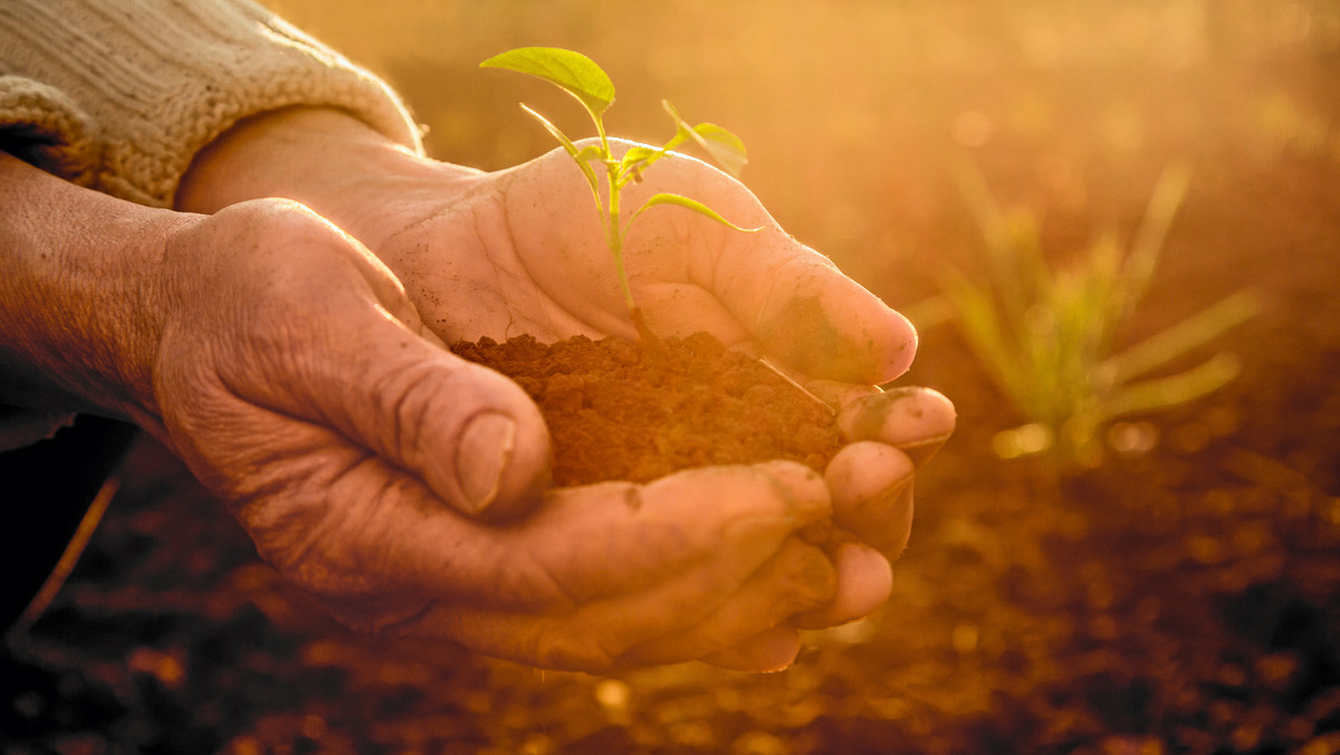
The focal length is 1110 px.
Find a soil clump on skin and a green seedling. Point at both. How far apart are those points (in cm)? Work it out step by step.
Soil clump on skin: at (658, 405), depth ~ 24.8 cm
Green seedling: at (1079, 328), depth ~ 49.2 cm
Gap in the image plane ~ 18.6 cm
Depth gap = 49.2 - 24.8 = 24.4 cm
Total distance = sqrt(gap in the image plane**2 + depth gap**2) = sqrt(18.6**2 + 24.4**2) = 30.7 cm
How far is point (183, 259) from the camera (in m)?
0.24
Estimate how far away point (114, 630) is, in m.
0.45
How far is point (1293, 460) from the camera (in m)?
0.51
